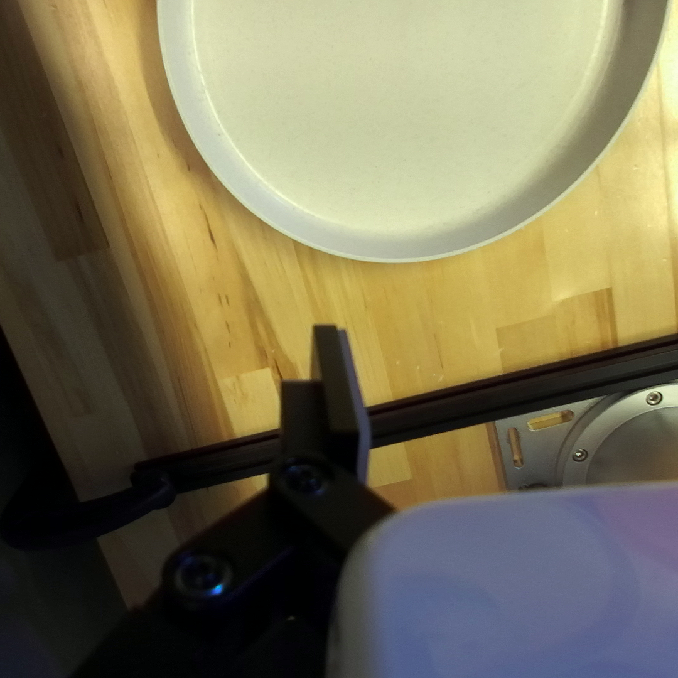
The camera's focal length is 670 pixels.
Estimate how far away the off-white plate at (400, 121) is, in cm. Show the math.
True size ≈ 22.3 cm
Edges: (188, 130), (618, 130)
Apparent size = 618 - 188 = 430 px
Depth = focal length × true size / apparent size = 670 × 22.3 / 430 = 34.7 cm
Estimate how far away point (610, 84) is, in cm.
34.6
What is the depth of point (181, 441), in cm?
44.1
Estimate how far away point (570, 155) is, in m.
0.357
